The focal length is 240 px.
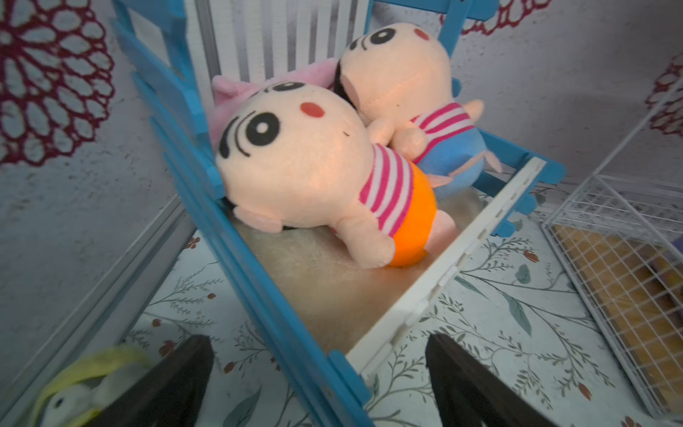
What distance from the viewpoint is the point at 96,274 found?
0.251 m

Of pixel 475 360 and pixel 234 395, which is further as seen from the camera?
pixel 234 395

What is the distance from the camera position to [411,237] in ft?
0.541

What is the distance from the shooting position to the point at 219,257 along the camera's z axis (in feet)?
0.680

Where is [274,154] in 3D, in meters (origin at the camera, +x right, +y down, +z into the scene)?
(-0.028, -0.029, 0.132)

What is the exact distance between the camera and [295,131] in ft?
0.443

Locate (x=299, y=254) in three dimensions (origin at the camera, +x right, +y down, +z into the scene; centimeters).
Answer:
(-1.8, 2.9, 17.3)

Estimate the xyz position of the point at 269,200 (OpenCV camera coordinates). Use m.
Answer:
(-0.031, -0.006, 0.136)

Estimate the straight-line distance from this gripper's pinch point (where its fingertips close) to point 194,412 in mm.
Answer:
49

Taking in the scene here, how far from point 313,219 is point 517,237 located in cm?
29.2

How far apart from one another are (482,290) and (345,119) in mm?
215

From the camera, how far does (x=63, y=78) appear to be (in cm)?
19.2

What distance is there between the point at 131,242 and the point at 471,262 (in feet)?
1.286

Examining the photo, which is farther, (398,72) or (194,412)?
(398,72)

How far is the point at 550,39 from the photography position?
1.075 ft

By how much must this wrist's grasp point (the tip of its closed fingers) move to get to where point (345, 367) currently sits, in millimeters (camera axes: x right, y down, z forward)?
(8, 8, 0)

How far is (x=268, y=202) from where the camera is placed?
5.39 inches

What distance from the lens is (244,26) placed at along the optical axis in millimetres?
234

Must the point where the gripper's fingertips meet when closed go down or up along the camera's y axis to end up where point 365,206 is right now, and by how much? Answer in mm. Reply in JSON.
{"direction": "up", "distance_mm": 53}

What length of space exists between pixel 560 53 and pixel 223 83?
452mm

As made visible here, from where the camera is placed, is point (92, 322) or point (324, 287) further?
point (92, 322)

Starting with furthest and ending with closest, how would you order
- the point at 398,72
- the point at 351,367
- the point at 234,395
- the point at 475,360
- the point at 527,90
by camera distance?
the point at 527,90
the point at 398,72
the point at 234,395
the point at 351,367
the point at 475,360

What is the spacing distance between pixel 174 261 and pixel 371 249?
7.92 inches

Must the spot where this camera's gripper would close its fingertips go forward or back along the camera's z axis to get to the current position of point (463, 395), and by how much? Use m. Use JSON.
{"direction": "back", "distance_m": 0.023}

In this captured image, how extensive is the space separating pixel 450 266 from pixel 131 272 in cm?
29.1

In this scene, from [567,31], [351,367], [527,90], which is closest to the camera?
[351,367]

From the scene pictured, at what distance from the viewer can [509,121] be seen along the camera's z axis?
39.8 centimetres
